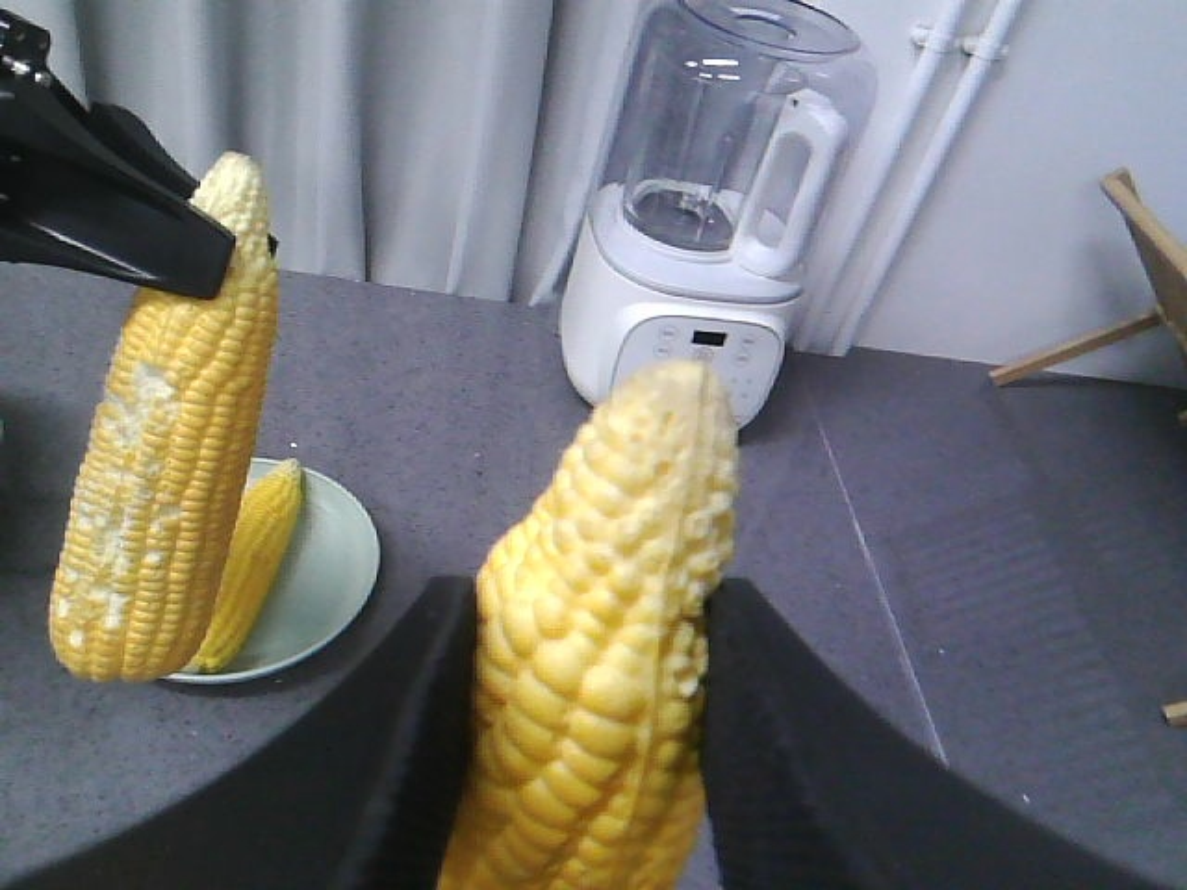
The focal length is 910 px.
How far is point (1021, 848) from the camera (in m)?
0.066
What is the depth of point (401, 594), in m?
0.664
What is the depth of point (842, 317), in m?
1.008
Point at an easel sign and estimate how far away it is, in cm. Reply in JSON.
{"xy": [1163, 254], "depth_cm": 80.4}
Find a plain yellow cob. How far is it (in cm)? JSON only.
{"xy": [583, 796], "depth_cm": 9.5}
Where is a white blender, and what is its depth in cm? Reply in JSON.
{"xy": [748, 97], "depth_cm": 71.7}
